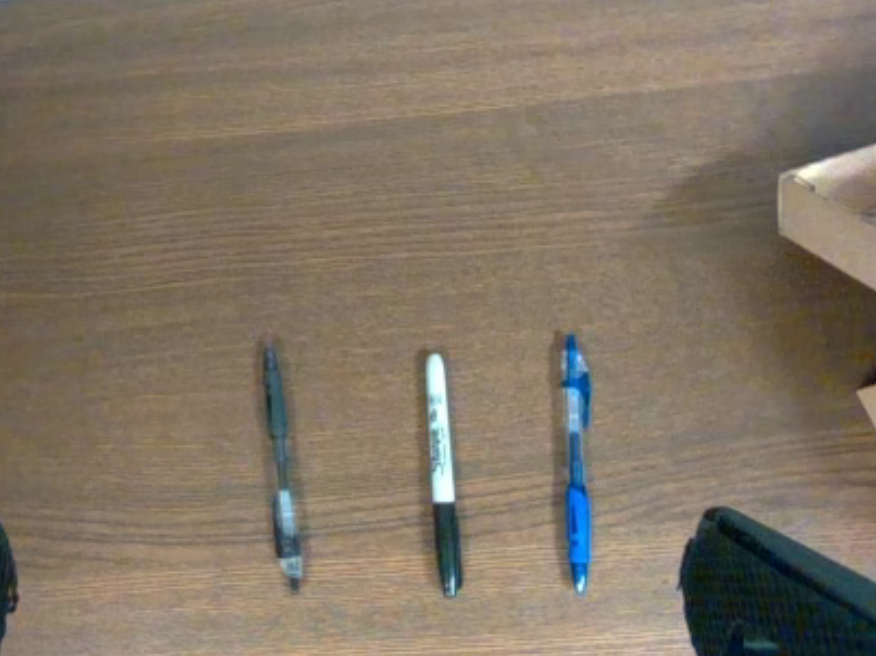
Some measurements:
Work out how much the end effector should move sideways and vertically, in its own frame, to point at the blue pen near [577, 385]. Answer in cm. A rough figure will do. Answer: right by 13 centimeters, down by 16 centimeters
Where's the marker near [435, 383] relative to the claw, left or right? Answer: right
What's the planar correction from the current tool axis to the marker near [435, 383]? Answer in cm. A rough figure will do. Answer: right by 5 centimeters, down by 16 centimeters
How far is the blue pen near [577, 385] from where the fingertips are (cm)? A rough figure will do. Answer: about 35 centimeters
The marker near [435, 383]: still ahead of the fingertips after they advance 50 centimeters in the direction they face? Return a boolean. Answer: false
